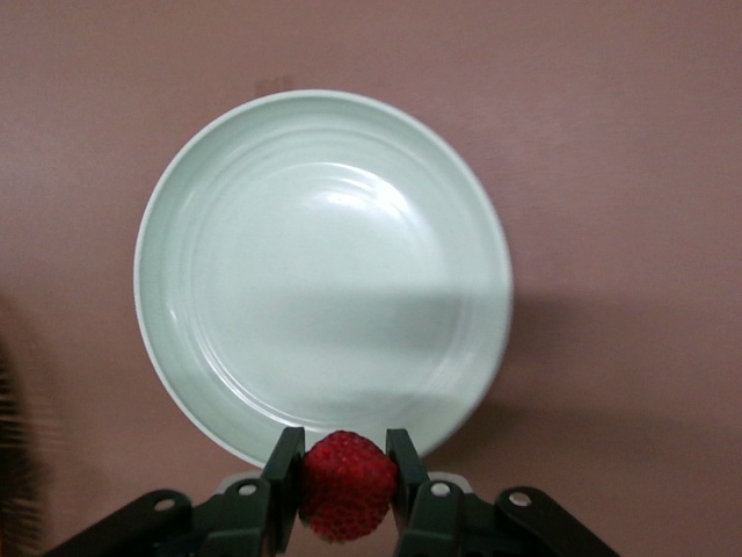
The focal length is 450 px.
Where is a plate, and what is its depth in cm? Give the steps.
Pixel: (322, 283)
Endpoints: (134, 288), (509, 262)
Size in the image = √((509 − 134)² + (288 − 262)²) = 376 px
Real size ≈ 19.1 cm
Depth = focal length × real size / size in the image = 450 × 19.1 / 376 = 22.9 cm
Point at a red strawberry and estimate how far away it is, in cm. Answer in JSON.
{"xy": [349, 478], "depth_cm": 13.3}
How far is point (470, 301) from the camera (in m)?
0.224
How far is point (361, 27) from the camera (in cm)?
23.1
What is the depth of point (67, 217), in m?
0.275
